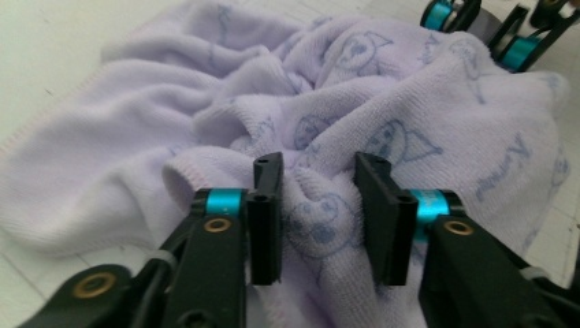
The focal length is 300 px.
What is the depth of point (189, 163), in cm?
11.5
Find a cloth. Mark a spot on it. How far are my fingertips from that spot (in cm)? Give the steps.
Where the fingertips would meet: pixel (315, 183), depth ≈ 11.4 cm
Cloth: pixel (230, 85), depth ≈ 17.8 cm
Ahead = object depth - fingertip depth = 17.8 - 11.4 = 6.4 cm
Right of the fingertips ≈ -4.5 cm
Down from the fingertips ≈ -5.5 cm
Straight-line distance = sqrt(ahead^2 + right^2 + down^2) = sqrt(6.4^2 + (-4.5)^2 + (-5.5)^2) = 9.6 cm
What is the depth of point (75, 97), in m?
0.169
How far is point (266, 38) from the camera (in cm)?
20.1
